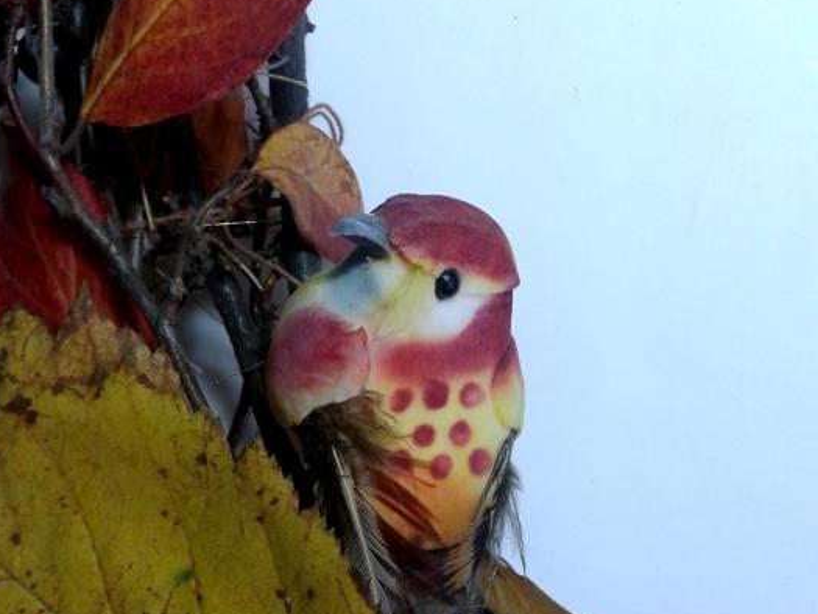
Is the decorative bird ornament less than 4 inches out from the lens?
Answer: no
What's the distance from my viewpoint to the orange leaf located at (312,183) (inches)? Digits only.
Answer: 9.6
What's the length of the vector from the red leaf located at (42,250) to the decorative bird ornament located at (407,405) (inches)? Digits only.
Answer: 1.9
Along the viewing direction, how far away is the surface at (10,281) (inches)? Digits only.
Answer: 9.3
